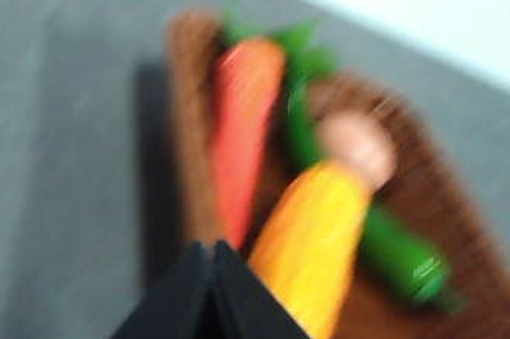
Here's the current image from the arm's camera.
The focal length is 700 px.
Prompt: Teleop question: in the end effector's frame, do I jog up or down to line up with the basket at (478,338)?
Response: For pointing at the basket at (478,338), the required vertical shift in the tool frame is down.

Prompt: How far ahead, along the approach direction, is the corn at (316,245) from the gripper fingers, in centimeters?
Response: Around 17.6 centimeters forward.

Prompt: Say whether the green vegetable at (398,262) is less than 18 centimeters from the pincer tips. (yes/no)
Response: no

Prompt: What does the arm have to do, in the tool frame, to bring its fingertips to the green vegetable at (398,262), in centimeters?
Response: It's 10.1 centimeters right, 15.0 centimeters down and 22.0 centimeters forward in the gripper's frame.

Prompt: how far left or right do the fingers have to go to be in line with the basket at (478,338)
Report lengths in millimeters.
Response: For the basket at (478,338): 136 millimeters right.

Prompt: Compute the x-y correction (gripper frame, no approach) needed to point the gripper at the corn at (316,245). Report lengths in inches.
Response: The alignment correction needed for the corn at (316,245) in the gripper's own frame is 1.9 inches right and 4.4 inches down.

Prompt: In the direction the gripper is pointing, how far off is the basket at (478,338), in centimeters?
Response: I'd say 18.8 centimeters.

